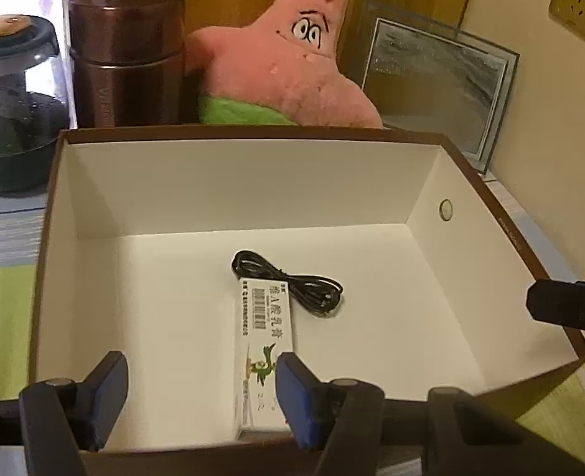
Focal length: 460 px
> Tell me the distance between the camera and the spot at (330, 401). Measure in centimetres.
11.1 cm.
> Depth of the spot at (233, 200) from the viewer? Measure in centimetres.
40.7 cm.
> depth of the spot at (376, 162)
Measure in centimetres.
42.0 cm.
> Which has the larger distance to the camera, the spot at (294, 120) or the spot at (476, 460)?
The spot at (294, 120).
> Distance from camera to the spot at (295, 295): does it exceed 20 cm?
Yes.
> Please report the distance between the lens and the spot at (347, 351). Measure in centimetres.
37.0 cm.
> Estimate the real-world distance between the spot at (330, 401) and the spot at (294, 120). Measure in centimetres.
37.1 cm.
